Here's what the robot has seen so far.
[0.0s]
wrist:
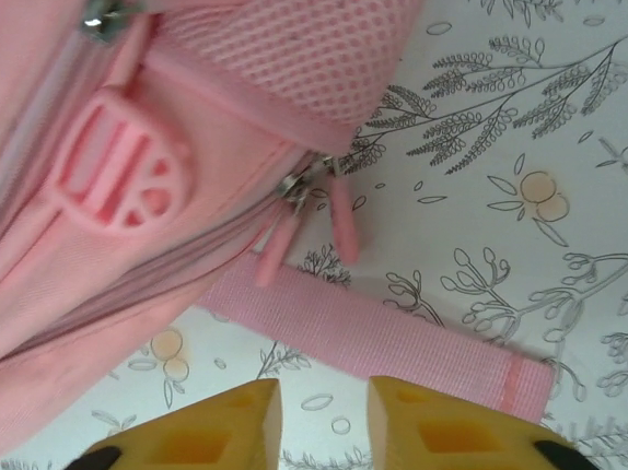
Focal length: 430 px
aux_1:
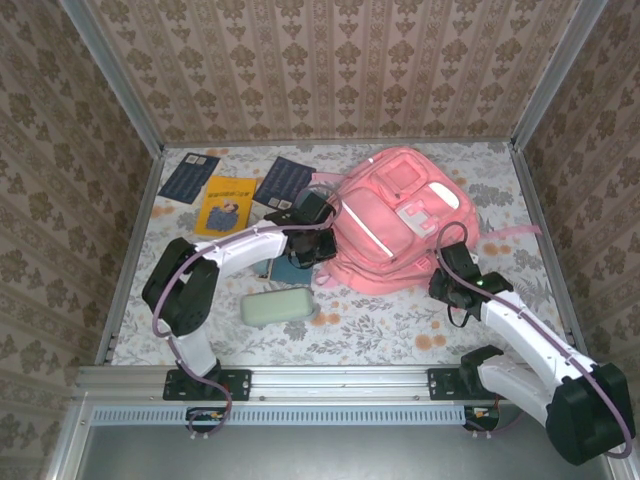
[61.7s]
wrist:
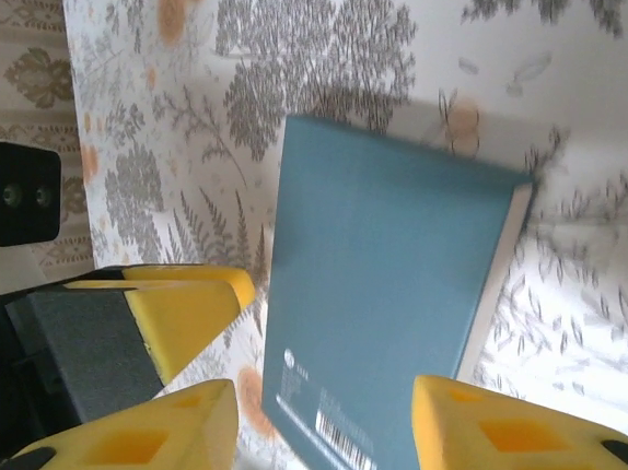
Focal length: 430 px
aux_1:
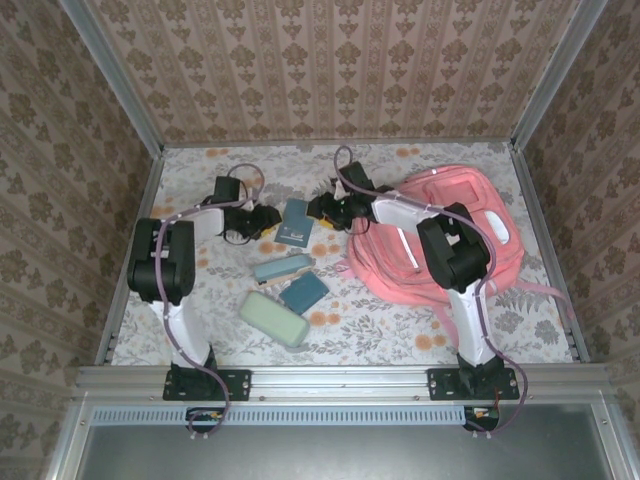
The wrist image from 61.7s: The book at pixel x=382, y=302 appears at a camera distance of 138 mm.
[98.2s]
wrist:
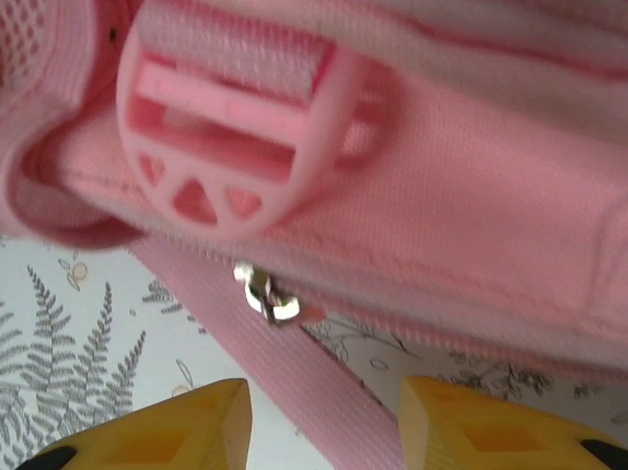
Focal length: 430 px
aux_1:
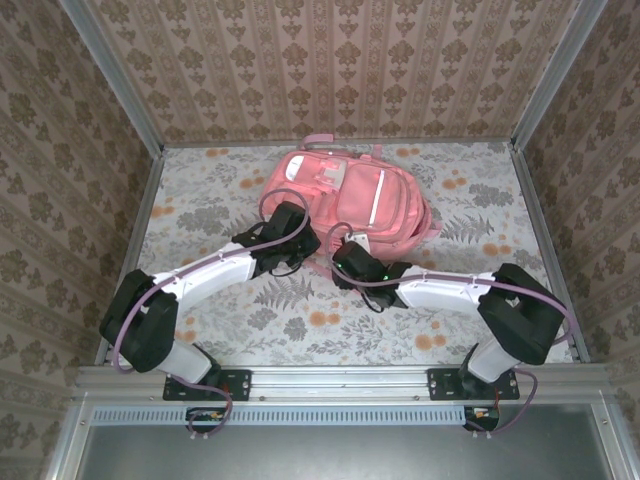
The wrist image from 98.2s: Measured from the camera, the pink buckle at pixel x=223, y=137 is 66 mm away.
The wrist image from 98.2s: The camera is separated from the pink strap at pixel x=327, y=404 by 148 mm.
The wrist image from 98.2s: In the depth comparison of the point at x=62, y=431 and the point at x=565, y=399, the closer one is the point at x=565, y=399.
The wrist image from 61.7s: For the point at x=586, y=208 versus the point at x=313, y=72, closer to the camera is the point at x=586, y=208.
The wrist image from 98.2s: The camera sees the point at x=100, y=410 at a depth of 168 mm.
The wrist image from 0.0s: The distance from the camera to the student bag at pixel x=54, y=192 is 112 mm.
